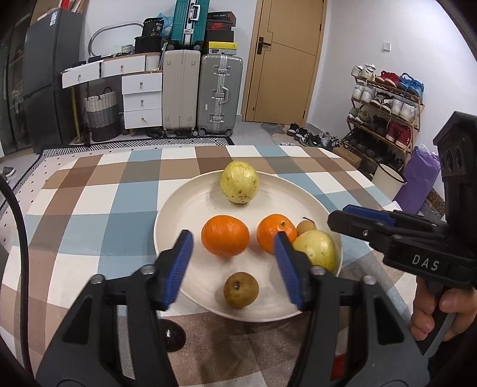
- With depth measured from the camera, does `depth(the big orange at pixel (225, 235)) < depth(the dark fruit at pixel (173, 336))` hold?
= no
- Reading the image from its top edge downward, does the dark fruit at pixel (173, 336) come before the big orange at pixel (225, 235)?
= no
